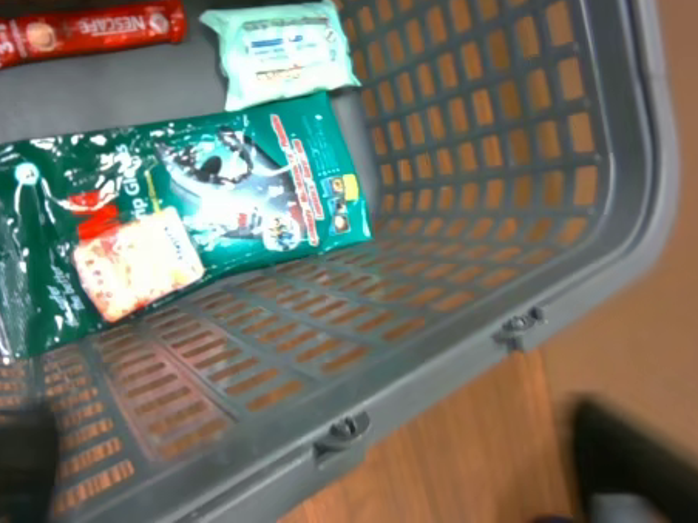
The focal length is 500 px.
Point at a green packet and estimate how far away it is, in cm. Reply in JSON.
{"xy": [121, 213], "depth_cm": 35.3}
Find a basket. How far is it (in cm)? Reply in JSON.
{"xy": [227, 400], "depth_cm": 20.9}
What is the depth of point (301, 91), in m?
0.425
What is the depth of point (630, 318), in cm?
55.6
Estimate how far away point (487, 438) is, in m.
0.609
